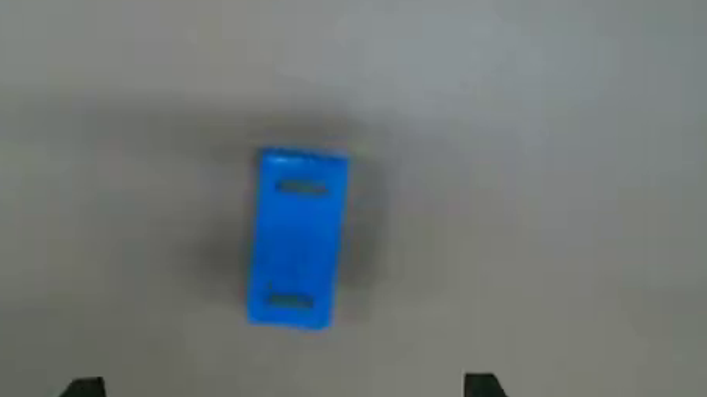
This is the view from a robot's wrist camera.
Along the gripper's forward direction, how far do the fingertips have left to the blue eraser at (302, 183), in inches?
Still 8.3 in.
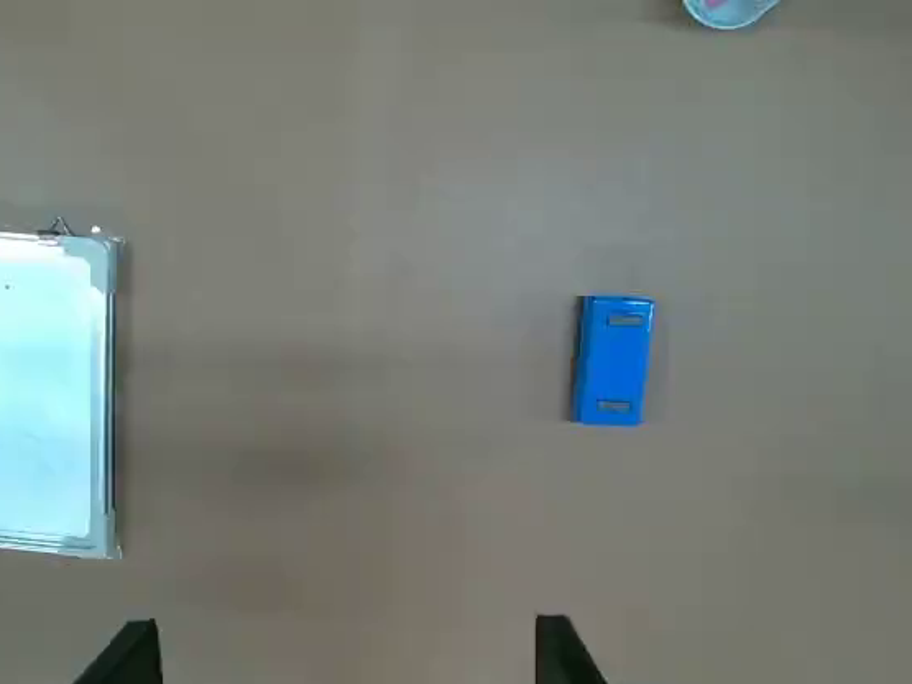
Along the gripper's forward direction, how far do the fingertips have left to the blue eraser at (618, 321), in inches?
Still 15.0 in.
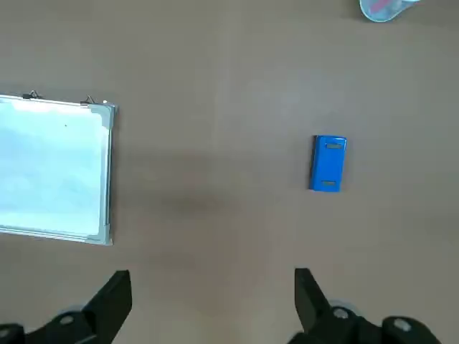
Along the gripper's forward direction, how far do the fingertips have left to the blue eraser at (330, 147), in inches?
Still 15.0 in.
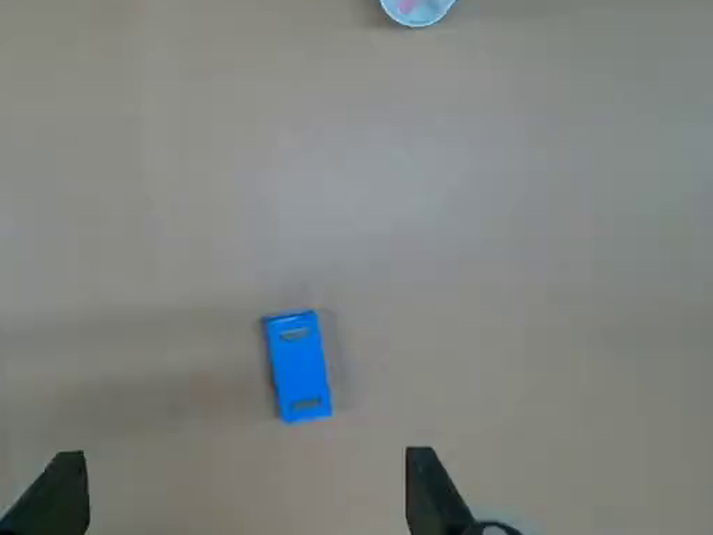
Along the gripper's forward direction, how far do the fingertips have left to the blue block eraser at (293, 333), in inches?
Still 15.3 in.
